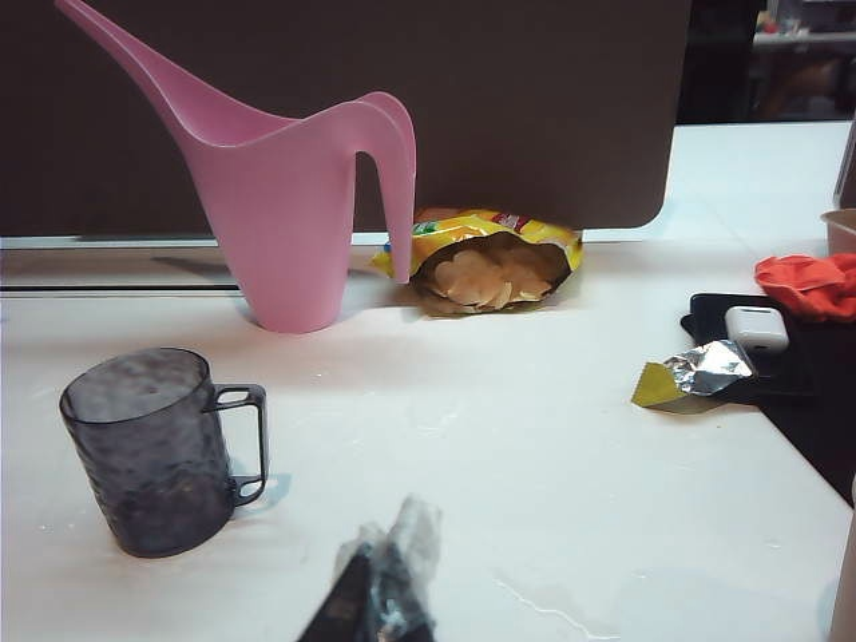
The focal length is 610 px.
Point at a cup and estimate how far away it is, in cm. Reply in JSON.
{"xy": [141, 417], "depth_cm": 31.0}
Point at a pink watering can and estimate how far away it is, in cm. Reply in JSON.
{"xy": [274, 177], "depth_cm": 49.8}
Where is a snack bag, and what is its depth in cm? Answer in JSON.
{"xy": [479, 260], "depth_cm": 63.7}
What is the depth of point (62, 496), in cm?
40.2
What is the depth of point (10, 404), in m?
0.502
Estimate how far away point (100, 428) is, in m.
0.308
